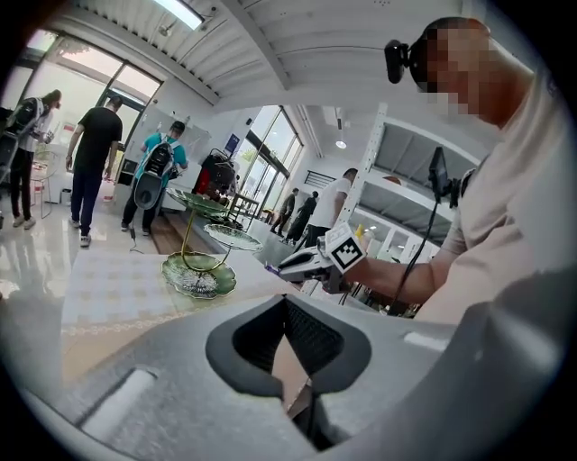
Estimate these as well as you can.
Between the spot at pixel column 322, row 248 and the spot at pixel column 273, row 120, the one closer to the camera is the spot at pixel column 322, row 248.
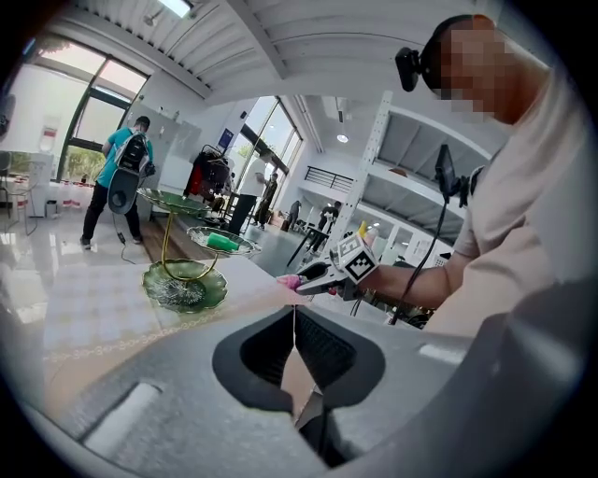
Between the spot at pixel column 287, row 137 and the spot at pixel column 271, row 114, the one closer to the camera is the spot at pixel column 271, row 114.
